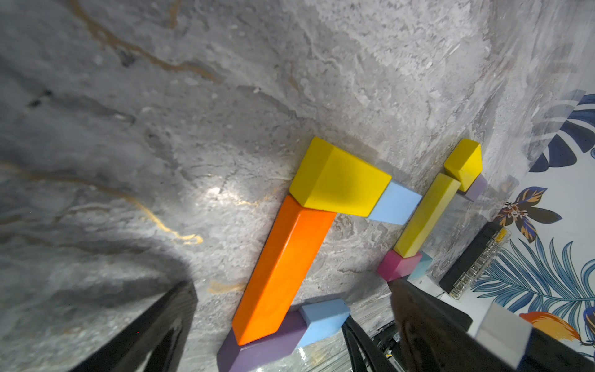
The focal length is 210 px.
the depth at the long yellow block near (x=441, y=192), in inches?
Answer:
~7.9 inches
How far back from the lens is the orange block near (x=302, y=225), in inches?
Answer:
~4.1 inches
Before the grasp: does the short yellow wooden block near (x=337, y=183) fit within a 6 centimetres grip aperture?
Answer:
yes
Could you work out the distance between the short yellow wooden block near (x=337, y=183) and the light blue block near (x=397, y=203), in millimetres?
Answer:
~71 millimetres
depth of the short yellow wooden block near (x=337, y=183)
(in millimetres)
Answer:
~103 millimetres
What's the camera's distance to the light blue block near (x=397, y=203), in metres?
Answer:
~0.149 metres
